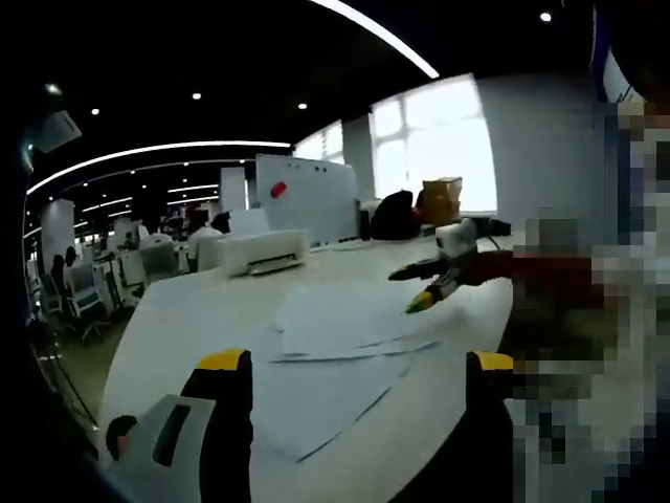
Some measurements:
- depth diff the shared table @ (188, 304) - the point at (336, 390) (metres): 0.269
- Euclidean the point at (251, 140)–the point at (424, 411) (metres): 4.880
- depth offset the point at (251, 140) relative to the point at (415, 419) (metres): 3.596
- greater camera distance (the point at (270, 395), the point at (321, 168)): point at (321, 168)
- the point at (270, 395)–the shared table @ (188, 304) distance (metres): 0.479
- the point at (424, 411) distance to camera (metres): 0.190
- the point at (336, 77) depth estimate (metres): 2.501
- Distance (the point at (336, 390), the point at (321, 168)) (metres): 1.554
